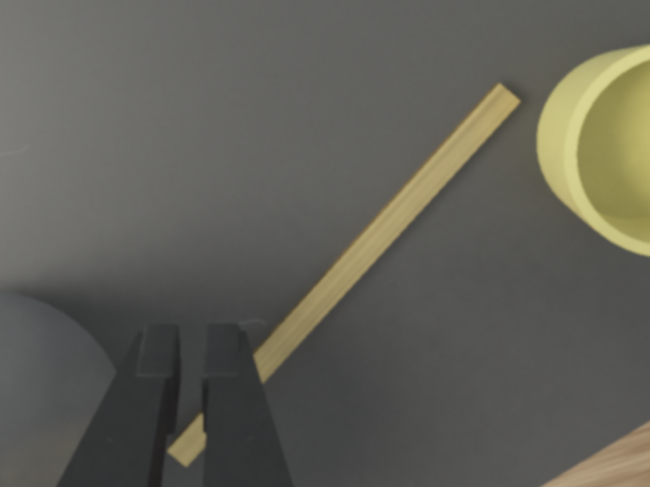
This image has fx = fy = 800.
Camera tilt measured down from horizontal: 77 deg
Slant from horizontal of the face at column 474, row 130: 0 deg
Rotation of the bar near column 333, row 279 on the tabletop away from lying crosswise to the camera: 49 deg
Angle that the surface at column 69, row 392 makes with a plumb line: 2 deg
